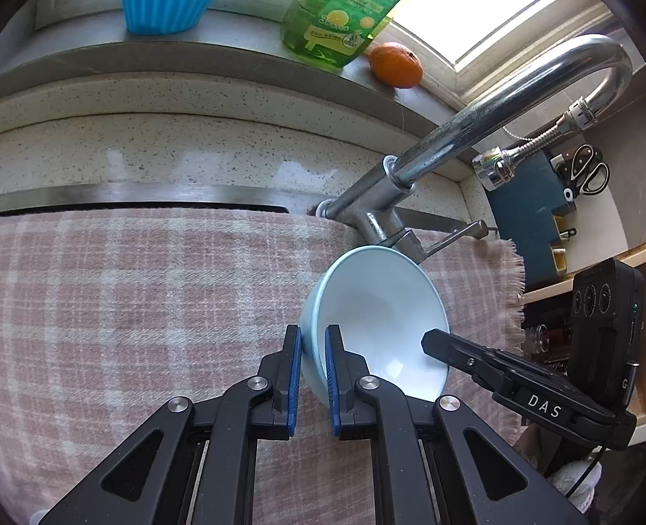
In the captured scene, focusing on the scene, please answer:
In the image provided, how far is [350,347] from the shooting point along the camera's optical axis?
17.1 centimetres

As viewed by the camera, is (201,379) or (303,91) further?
(303,91)

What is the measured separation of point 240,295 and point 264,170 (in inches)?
5.54

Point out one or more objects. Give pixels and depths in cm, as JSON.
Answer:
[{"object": "speckled stone counter", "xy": [200, 152], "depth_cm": 21.8}, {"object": "pale blue bowl", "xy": [377, 314], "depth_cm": 17.6}, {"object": "pink checked cloth", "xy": [127, 305], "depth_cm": 12.9}]

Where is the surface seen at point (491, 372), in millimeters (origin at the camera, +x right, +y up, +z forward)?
(95, -61, 114)

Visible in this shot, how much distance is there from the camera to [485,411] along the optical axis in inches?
11.28

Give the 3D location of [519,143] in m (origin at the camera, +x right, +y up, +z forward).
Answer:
(0.376, 0.226, 0.352)

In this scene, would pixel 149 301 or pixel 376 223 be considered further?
pixel 376 223

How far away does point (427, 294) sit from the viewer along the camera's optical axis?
17.4 cm

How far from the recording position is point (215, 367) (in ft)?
0.485

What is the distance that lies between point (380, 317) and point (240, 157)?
202 mm

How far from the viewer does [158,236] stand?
15.3cm

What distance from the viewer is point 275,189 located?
24.6cm

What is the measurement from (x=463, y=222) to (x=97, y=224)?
50.5 cm

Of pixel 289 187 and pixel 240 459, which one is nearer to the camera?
pixel 240 459

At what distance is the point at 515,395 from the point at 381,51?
0.355 m

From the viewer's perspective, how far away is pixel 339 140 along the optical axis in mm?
322

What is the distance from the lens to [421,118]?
12.09 inches
